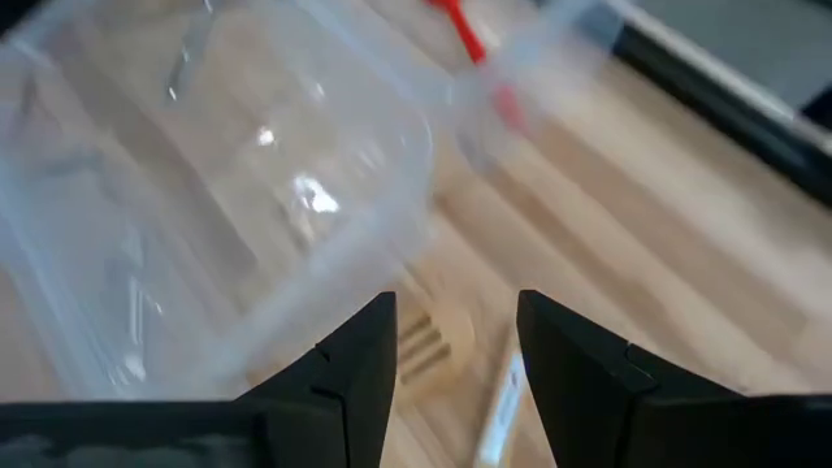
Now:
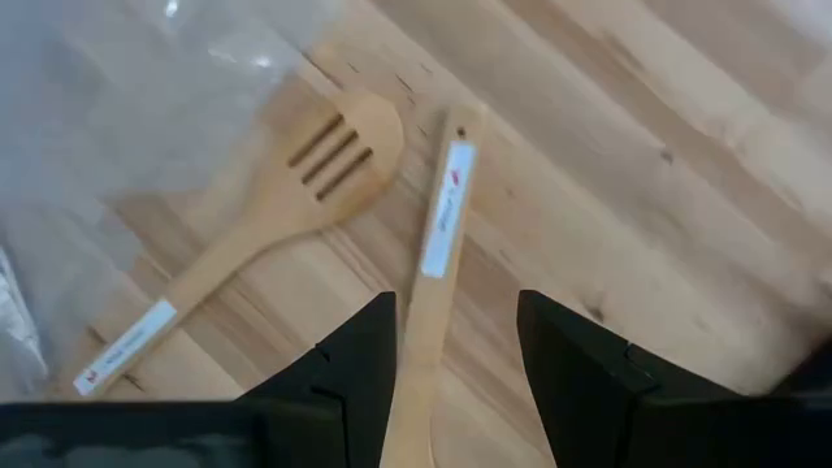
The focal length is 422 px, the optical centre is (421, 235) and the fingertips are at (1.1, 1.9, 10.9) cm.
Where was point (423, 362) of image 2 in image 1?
out of view
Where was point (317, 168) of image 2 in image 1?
[406, 355]
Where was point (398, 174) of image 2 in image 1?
[469, 369]
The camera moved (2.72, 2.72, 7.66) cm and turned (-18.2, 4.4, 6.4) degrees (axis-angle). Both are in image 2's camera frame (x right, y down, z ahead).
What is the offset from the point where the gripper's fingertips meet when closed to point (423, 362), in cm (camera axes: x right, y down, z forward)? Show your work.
Same point in image 1: out of view, so can't triangulate
Depth by eye ≈ 22.9 cm
Right of the camera = (x - centre x) · depth / focal length = (423 - 421) · 22.9 / 422 = 0.1 cm
Down from the camera = (y - centre y) · depth / focal length = (362 - 235) · 22.9 / 422 = 6.9 cm
From the fingertips = (right, down, depth) - fingertips = (0.1, 6.9, 22.9) - (1.1, 1.9, 10.9) = (-1.0, 5.0, 12.0) cm
Between the fingers? no
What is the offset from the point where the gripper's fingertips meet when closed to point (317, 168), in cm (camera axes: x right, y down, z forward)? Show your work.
Same point in image 1: (406, 355)
Lens distortion: small
Corrected for the turn = (406, 355) rotated by (18.2, -4.4, -6.4) degrees = (380, 221)
Shift in x = 380 - 317 = 63 px
Pixels from centre = 380 - 421 = -41 px
Depth = (focal length · move right - pixels from centre · move ahead) / shift = (422 · 2.72 - (-41) · 7.66) / 63 = (1147.84 - (-314.06)) / 63 = 1461.9 / 63 = 23.2 cm
Right of the camera = (x - centre x) · depth / focal length = (317 - 421) · 23.2 / 422 = -5.7 cm
Down from the camera = (y - centre y) · depth / focal length = (168 - 235) · 23.2 / 422 = -3.7 cm
From the fingertips = (right, down, depth) - fingertips = (-5.7, -3.7, 23.2) - (1.1, 1.9, 10.9) = (-6.8, -5.6, 12.3) cm
Between the fingers? no
